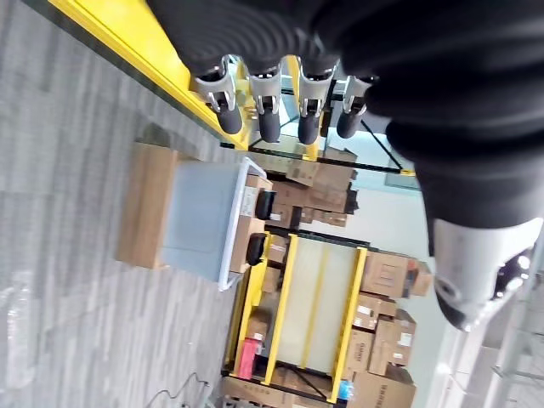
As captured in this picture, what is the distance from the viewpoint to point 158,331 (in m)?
1.428

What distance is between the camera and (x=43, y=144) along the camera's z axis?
2.261ft

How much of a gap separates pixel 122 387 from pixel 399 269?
2.356 meters

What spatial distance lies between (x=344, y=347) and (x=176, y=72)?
2.713 m

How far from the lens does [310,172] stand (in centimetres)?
228.2

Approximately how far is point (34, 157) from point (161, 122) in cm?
54.5

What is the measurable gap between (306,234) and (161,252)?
5.951ft

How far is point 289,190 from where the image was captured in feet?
8.727

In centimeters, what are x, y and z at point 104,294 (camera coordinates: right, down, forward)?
(-65.5, 29.1, 99.5)

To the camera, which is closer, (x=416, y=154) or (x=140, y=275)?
(x=416, y=154)

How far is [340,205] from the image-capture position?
2613 mm

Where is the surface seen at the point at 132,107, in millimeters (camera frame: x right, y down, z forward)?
(-530, -402, 963)

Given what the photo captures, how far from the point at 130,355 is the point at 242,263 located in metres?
0.755

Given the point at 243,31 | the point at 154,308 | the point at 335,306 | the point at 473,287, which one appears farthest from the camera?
the point at 335,306

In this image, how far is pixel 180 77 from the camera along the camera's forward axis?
93.5 centimetres

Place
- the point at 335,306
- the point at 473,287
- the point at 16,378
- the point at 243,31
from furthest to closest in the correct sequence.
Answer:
the point at 335,306 → the point at 16,378 → the point at 473,287 → the point at 243,31

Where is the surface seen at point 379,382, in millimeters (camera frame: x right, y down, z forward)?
(1025, 1657, 2643)

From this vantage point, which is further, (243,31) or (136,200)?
(136,200)

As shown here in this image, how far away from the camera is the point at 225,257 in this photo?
0.966m

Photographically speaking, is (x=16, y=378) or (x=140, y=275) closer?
(x=16, y=378)

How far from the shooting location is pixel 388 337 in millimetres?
2581

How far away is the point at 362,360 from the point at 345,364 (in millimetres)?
173

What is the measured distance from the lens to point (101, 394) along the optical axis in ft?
3.541
